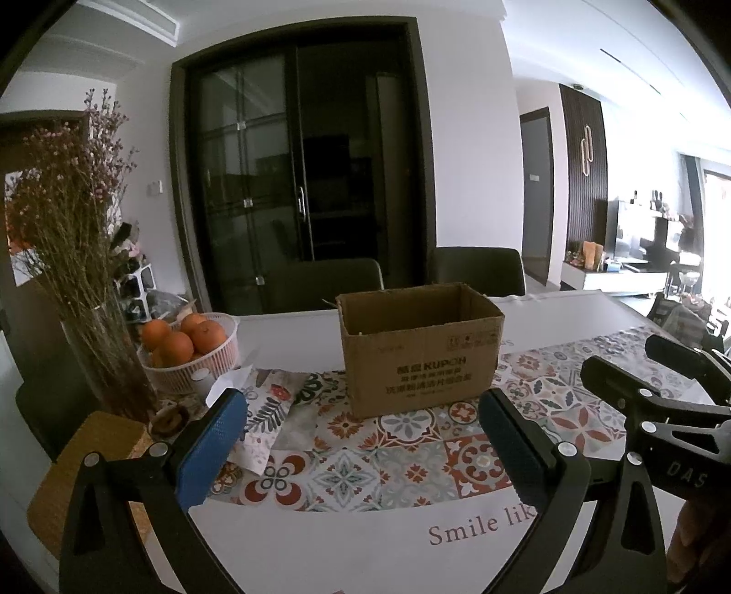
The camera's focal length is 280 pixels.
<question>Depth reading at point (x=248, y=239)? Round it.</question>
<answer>161 centimeters.</answer>
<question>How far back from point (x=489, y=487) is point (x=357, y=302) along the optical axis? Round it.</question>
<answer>21 centimeters.</answer>
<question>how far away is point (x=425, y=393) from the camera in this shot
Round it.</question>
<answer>40 centimeters.</answer>
